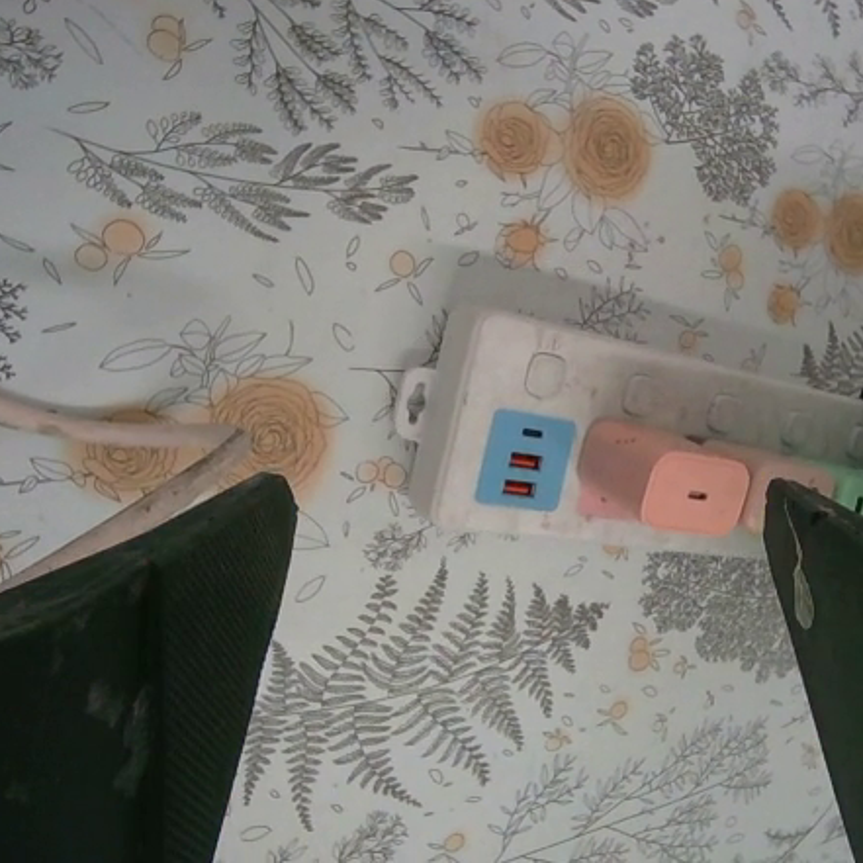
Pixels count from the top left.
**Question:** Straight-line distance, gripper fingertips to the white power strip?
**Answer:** 11.9 cm

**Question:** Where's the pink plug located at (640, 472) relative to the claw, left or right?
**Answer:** right

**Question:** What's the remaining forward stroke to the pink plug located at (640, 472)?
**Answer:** 6.1 cm

